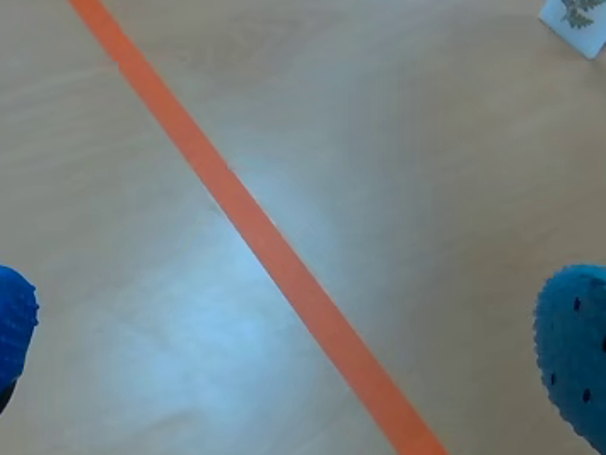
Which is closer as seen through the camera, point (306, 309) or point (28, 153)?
point (306, 309)

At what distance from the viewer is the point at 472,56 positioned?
1.497 ft

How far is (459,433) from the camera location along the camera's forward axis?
11.80 inches

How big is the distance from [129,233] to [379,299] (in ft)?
0.427

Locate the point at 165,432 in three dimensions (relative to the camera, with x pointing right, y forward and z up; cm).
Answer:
(-5.9, 27.9, -8.8)

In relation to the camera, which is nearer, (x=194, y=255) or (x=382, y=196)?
(x=194, y=255)

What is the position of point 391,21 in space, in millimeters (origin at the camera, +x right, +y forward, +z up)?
(59, 468, 139)

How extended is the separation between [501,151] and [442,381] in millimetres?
158

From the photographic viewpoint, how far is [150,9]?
0.442 metres

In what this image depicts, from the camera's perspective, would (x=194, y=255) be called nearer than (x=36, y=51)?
Yes

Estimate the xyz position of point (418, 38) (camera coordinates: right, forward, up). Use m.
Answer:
(0.075, 0.460, 0.125)

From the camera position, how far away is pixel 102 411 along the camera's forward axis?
0.915 ft

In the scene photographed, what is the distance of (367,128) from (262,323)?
0.147 metres

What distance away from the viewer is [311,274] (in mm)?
338

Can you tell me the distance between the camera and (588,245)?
374mm

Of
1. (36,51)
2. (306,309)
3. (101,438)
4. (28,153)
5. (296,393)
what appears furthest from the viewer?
(36,51)

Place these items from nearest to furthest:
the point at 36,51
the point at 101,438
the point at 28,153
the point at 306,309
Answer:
1. the point at 101,438
2. the point at 306,309
3. the point at 28,153
4. the point at 36,51

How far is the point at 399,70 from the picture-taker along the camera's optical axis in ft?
1.439

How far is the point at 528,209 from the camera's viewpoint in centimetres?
38.3

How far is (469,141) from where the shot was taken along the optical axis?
409 mm

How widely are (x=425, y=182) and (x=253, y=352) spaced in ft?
0.476

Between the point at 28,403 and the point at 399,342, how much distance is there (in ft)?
0.566

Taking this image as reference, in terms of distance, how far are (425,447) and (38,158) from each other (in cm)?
24.7
